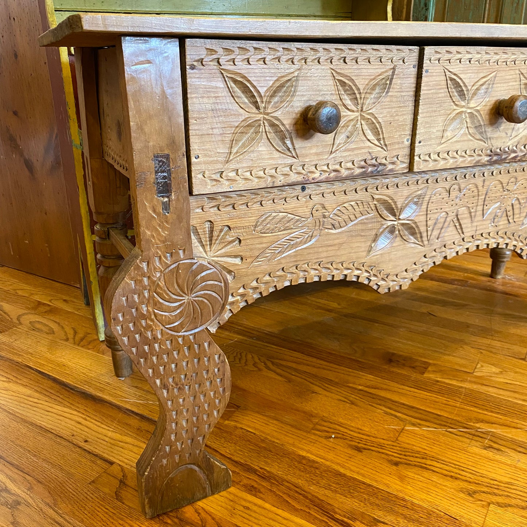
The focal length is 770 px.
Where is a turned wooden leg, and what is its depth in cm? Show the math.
Location: (101, 194)
Endpoints: (86, 49), (123, 376)
Size in the image = √((123 - 86)² + (376 - 49)²) = 329 px
Real size ≈ 69.0 cm
Distance from the camera = focal length × real size / size in the image = 770 × 69.0 / 329 = 161.5 cm
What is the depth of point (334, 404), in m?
1.64
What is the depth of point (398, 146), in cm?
139.7
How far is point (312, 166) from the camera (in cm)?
132.9
